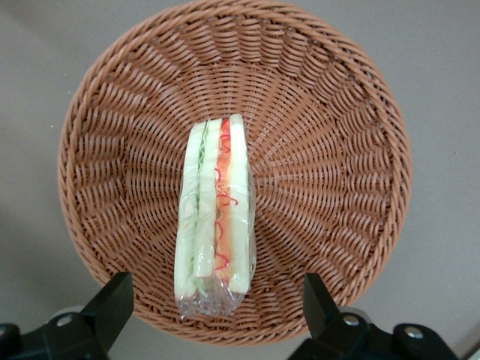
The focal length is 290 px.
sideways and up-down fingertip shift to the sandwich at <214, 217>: left 1 cm, up 2 cm
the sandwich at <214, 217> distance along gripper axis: 4 cm
